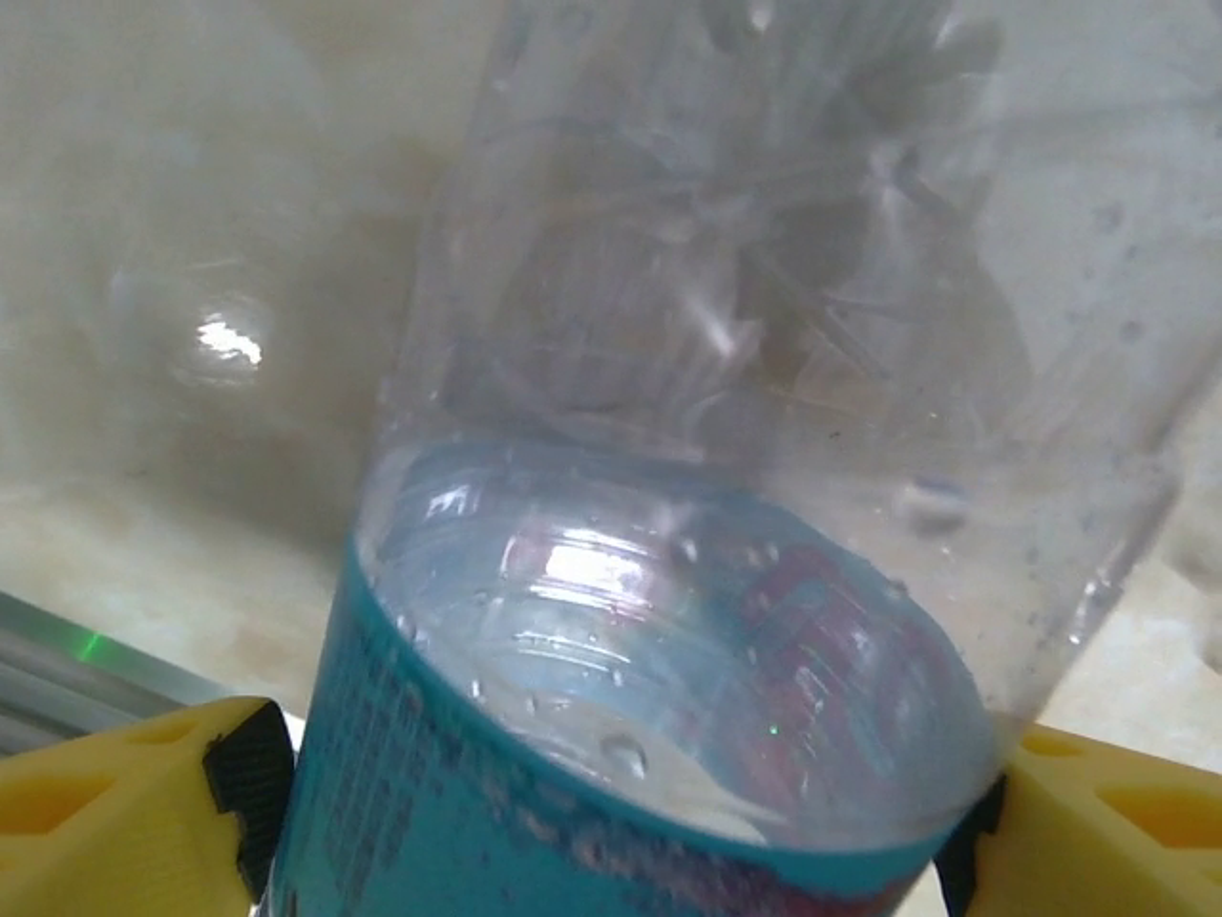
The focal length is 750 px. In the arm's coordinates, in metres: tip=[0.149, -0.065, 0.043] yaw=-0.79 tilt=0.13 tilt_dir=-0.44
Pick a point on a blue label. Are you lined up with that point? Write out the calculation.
Blue label: at (516, 812)
Spot straight below the gripper: (577, 585)
Gap right in the image ≈ -0.011 m
Gap up in the image ≈ 0.020 m, after correcting for the viewing angle (in raw pixels, the point is below the landing spot)
Image right, in the arm's axes = (cos(yaw), sin(yaw)) = (cos(-0.79), sin(-0.79)) = (0.704, -0.710)
Image up, in the arm's axes = (-sin(yaw), cos(yaw)) = (0.710, 0.704)
Move = gap right * image right + gap up * image up = -0.011 * (0.704, -0.710) + 0.020 * (0.710, 0.704) = (0.006, 0.022) m
Target = tip + move = (0.149, -0.065) + (0.006, 0.022) = (0.155, -0.043) m
Distance to move = sqrt(0.006^2 + 0.022^2) = 0.023 m
Lined up (within 0.02 m)? 0.023 >= 0.02, so no
